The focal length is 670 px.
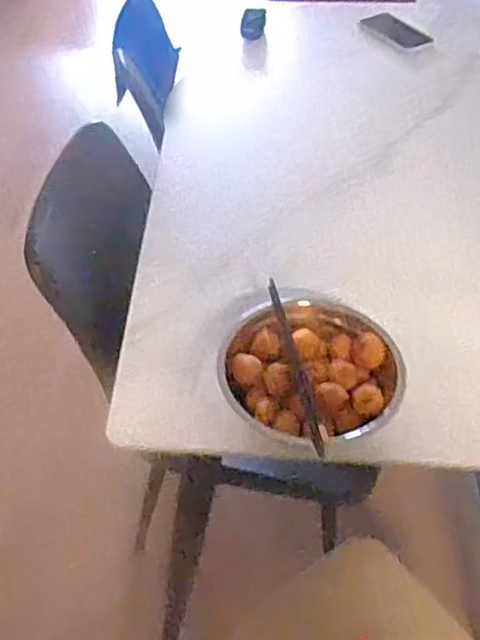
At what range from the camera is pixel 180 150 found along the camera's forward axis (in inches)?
48.47

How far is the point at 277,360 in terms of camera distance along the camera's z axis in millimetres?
787

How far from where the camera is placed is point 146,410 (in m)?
0.839

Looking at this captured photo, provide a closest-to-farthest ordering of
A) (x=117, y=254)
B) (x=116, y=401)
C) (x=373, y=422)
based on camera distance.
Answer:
(x=373, y=422) → (x=116, y=401) → (x=117, y=254)

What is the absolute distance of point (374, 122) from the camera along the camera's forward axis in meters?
1.249

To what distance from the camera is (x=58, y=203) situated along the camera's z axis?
0.902 meters

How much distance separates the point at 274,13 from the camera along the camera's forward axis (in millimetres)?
1663

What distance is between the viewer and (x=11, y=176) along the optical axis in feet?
7.764

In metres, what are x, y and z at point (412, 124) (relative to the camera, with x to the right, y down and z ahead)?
(0.307, -0.349, 1.243)

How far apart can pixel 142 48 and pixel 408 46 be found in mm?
516

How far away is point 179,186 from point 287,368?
19.81 inches

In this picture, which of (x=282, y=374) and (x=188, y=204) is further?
(x=188, y=204)

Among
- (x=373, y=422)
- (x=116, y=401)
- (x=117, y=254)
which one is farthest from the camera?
(x=117, y=254)

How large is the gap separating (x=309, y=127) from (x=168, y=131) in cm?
26.0

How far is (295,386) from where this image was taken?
0.768 metres

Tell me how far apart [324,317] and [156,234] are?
1.068 ft

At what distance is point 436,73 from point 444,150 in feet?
0.478

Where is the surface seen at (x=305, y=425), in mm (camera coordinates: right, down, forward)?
(72, 118, 741)

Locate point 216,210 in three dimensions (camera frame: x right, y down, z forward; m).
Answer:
(-0.040, -0.179, 1.107)

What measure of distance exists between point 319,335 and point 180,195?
439mm

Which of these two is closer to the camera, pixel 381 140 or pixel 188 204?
pixel 188 204

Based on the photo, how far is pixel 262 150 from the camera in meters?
1.262

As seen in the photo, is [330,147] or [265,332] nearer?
[265,332]
